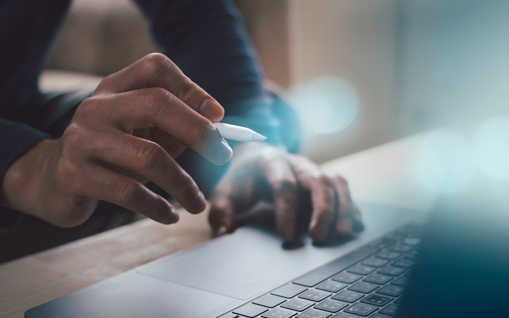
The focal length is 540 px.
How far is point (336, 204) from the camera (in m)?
0.49
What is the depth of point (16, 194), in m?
0.44
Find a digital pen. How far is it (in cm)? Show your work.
Location: (238, 132)
Endpoints: (213, 125), (266, 139)
Apparent size = √((266 - 213)² + (139 - 125)²) = 55 px
Actual size ≈ 3.7 cm
Depth = focal length × actual size / apparent size = 540 × 3.7 / 55 = 36.3 cm
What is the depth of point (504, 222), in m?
0.32
